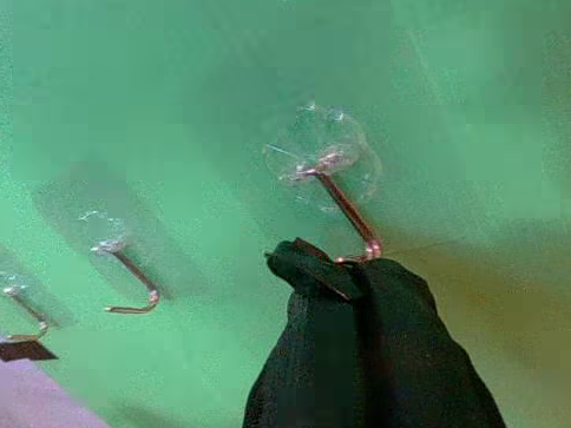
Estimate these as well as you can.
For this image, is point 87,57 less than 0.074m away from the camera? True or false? false
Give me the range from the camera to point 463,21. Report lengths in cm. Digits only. 7.3
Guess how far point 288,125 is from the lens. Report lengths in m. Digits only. 0.100
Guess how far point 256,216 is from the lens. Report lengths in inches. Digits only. 4.8
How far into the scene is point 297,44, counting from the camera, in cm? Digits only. 8.8
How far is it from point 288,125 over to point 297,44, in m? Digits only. 0.017
